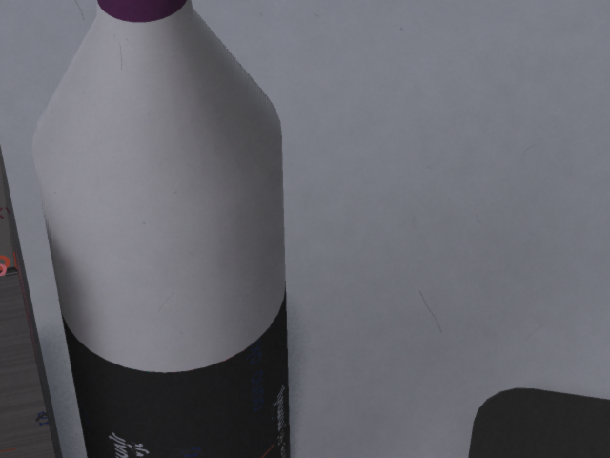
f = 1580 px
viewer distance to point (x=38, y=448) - 60.2 cm
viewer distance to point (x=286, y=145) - 89.5 cm
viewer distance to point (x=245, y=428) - 62.2 cm
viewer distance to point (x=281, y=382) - 63.4 cm
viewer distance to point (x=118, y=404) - 60.3 cm
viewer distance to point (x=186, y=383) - 58.7 cm
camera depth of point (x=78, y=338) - 59.2 cm
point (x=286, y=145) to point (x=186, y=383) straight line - 32.7 cm
